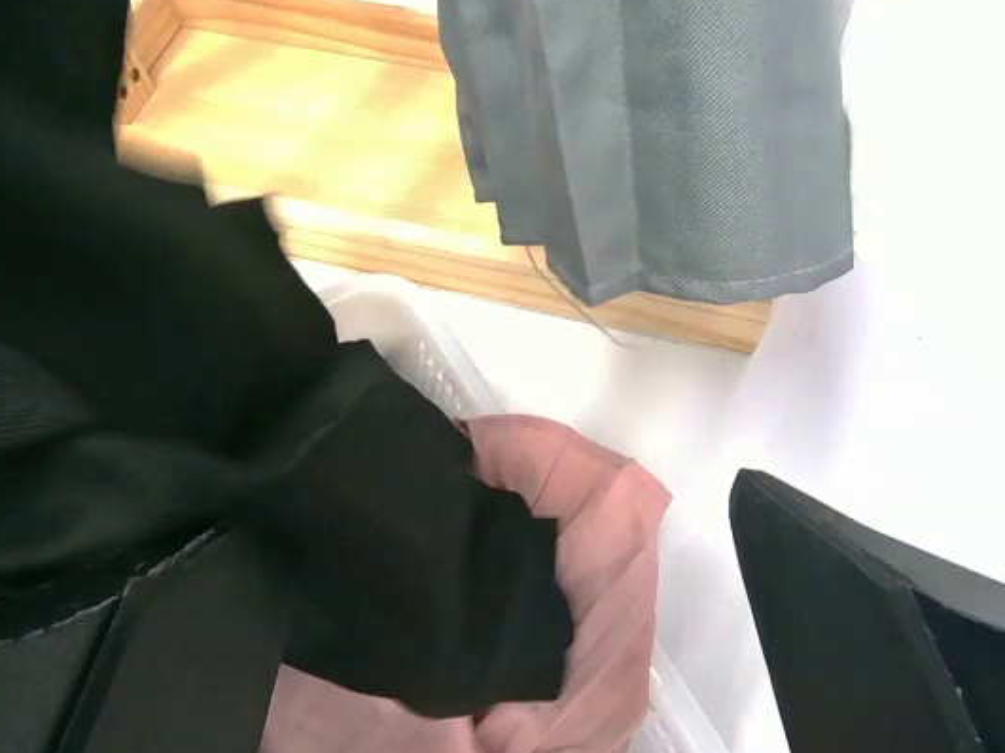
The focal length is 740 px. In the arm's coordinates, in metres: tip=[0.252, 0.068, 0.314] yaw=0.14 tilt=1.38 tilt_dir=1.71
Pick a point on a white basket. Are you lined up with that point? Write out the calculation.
White basket: pixel (417, 358)
Where the gripper would land if lowered straight down: (529, 645)
Gap right in the image ~ -0.062 m
Gap up in the image ~ 0.163 m
Image right, in the arm's axes = (cos(yaw), sin(yaw)) = (cos(0.14), sin(0.14)) = (0.990, 0.140)
Image up, in the arm's axes = (-sin(yaw), cos(yaw)) = (-0.140, 0.990)
Move = gap right * image right + gap up * image up = -0.062 * (0.990, 0.140) + 0.163 * (-0.140, 0.990) = (-0.084, 0.153) m
New position = tip + move = (0.252, 0.068) + (-0.084, 0.153) = (0.168, 0.221) m
Length of the move = sqrt((-0.084)**2 + 0.153**2) = 0.175 m
Lined up (within 0.02 m)? 0.175 >= 0.02, so no
